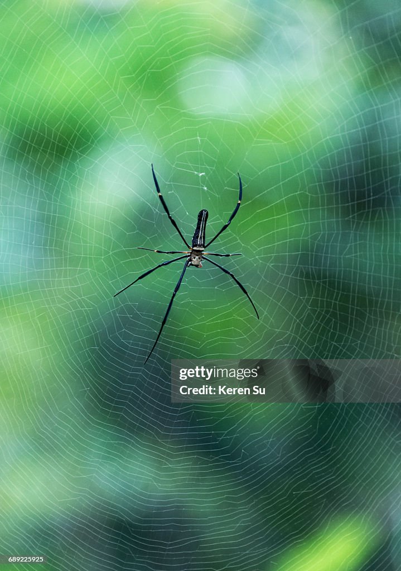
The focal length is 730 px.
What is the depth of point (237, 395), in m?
0.492
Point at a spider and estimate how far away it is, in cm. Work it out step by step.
Pixel: (191, 253)
Opposite edges: (144, 363), (238, 173)
Size in the image = sqrt((238 - 144)^2 + (363 - 173)^2) = 212 px
True size ≈ 13.5 cm
Distance from the camera = focal length * true size / size in the image = 730 * 13.5 / 212 = 46.5 cm
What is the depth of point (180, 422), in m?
0.509
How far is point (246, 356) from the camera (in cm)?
49.5
